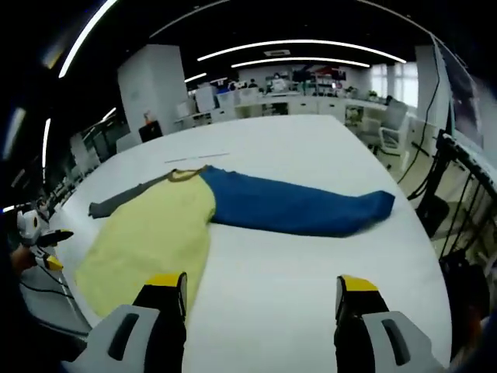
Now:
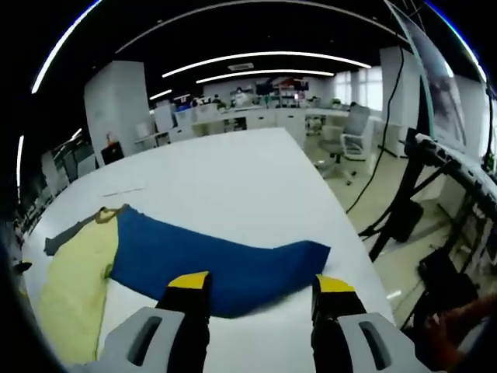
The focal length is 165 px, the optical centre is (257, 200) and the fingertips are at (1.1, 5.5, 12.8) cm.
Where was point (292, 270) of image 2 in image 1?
[375, 207]
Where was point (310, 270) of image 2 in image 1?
[384, 210]
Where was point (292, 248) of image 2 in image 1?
[371, 195]
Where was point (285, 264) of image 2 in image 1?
[369, 204]
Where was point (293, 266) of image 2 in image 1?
[376, 205]
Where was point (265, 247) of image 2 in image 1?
[351, 195]
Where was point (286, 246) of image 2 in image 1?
[367, 195]
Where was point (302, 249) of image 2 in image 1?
[379, 196]
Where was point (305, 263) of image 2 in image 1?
[381, 205]
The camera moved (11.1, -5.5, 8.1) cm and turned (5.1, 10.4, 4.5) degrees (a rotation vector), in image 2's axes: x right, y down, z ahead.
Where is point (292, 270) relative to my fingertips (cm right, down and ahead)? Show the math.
Same point in image 1: (375, 207)
Lens distortion: too large to triangulate
Depth by eye ≈ 16.1 cm
Right of the camera ≈ 3.7 cm
Down from the camera ≈ 7.4 cm
Offset = (right, down, depth) - fingertips = (3.7, 7.4, 16.1) - (1.1, 5.5, 12.8) = (2.6, 1.9, 3.3) cm
If I closed now, would that point be between the fingertips? no
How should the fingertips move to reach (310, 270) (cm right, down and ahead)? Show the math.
Same point in image 1: (384, 210)
Lens distortion: too large to triangulate
Depth by eye ≈ 15.9 cm
Right of the camera ≈ 5.6 cm
Down from the camera ≈ 7.5 cm
Offset = (right, down, depth) - fingertips = (5.6, 7.5, 15.9) - (1.1, 5.5, 12.8) = (4.5, 2.0, 3.1) cm
If I closed now, would that point be between the fingertips? no
